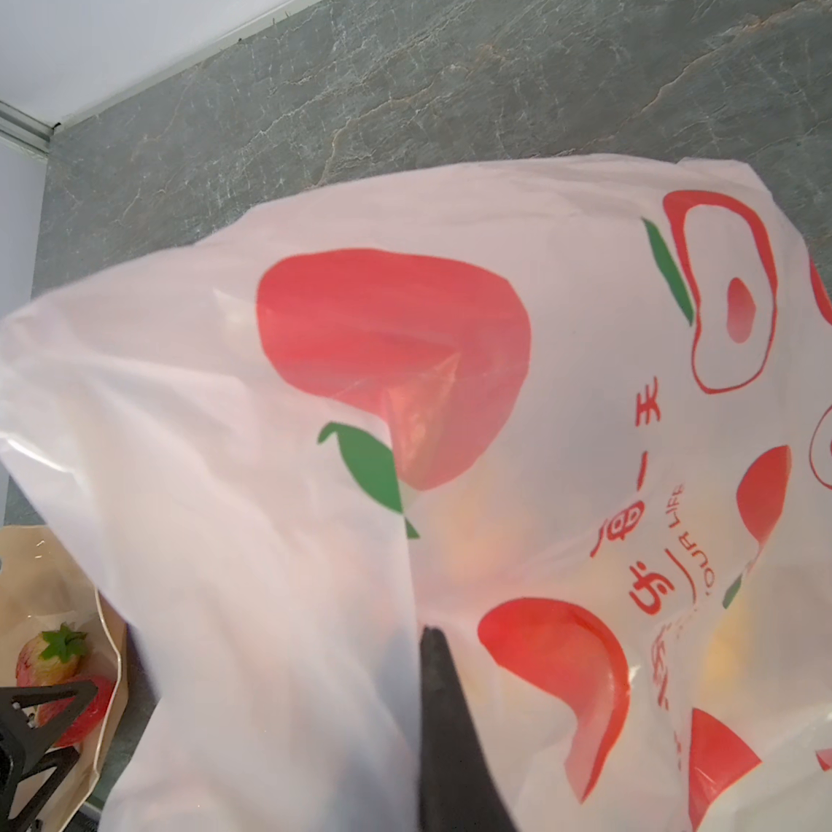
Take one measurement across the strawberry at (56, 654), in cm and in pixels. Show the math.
True size ≈ 6.4 cm
Edges: (18, 658), (87, 651)
Apparent size = √((87 - 18)² + (658 - 651)²) = 69 px
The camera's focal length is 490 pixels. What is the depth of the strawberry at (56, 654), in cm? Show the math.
Distance from the camera = focal length × true size / apparent size = 490 × 6.4 / 69 = 45.4 cm
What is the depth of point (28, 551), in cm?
49.3
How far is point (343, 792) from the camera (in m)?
0.07
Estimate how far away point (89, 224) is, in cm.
60.3
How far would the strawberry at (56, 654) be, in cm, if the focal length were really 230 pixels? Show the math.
Distance from the camera = focal length × true size / apparent size = 230 × 6.4 / 69 = 21.3 cm
